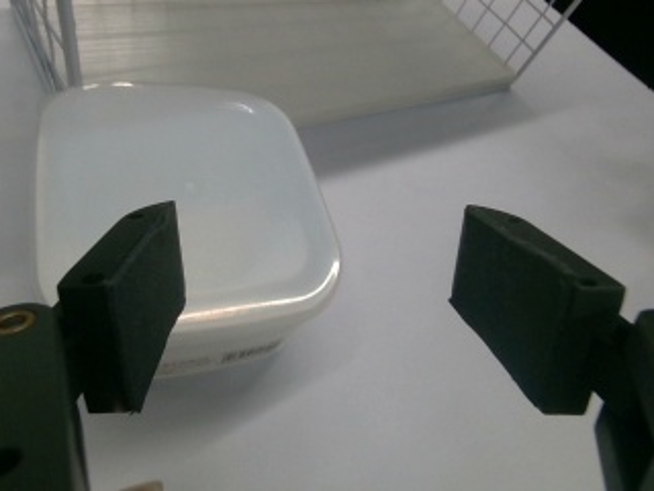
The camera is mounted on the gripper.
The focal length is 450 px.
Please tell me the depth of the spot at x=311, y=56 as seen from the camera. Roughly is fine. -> approximately 34 cm
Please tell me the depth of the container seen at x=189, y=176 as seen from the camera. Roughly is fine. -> approximately 18 cm
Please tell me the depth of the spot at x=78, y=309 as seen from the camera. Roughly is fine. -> approximately 7 cm
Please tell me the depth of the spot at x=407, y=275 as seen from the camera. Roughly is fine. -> approximately 27 cm
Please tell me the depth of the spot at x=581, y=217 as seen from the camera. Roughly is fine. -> approximately 37 cm
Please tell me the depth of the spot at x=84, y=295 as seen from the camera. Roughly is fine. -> approximately 7 cm
